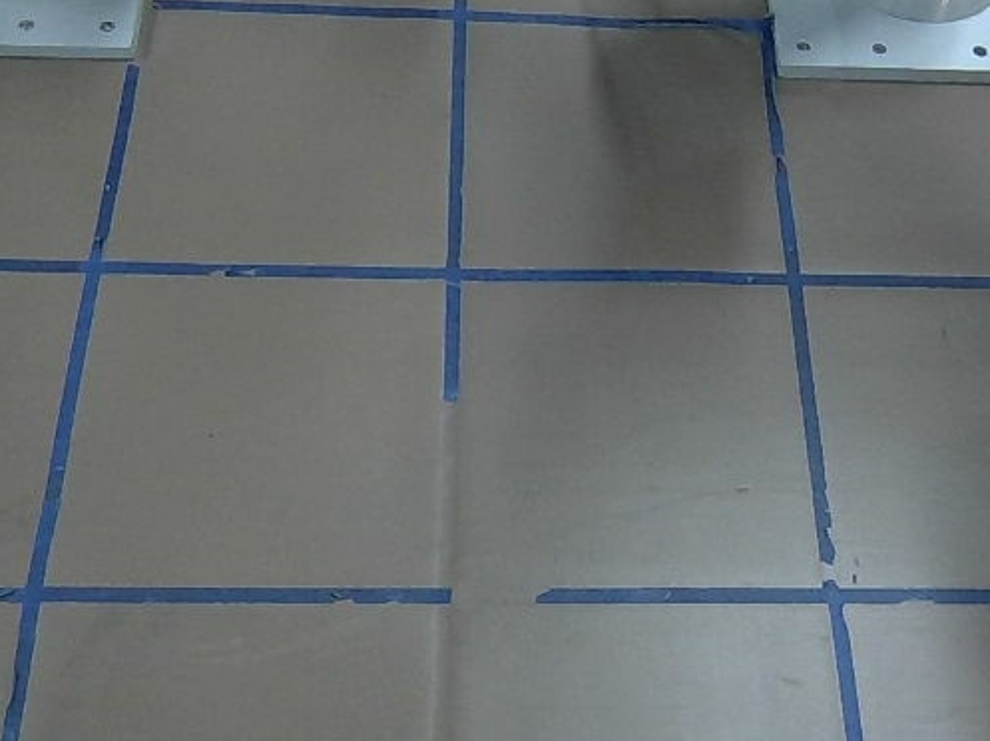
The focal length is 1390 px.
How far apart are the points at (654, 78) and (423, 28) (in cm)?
18.5
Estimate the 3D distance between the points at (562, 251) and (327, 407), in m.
0.203
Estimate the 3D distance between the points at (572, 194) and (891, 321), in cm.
24.6
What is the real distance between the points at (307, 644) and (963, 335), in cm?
48.7
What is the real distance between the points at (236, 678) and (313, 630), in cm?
5.3
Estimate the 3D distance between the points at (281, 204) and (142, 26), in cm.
20.7
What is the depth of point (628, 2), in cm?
110.6
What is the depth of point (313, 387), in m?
0.919
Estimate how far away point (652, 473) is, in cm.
90.4
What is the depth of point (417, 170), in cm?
101.8
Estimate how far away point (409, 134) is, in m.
1.029
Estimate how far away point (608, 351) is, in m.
0.945
